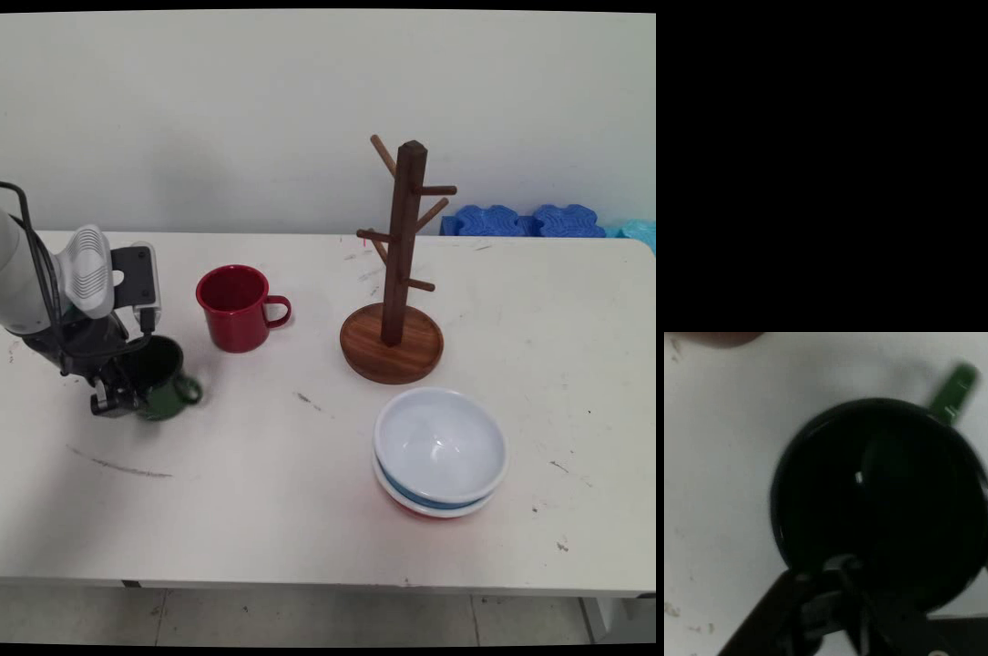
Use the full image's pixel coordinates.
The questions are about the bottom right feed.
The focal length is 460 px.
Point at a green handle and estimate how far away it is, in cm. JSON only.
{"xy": [955, 386], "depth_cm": 20.3}
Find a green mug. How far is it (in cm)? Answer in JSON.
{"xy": [875, 490], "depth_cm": 24.4}
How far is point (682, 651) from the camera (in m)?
0.293
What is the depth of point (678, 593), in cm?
28.9
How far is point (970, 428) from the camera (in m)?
0.245
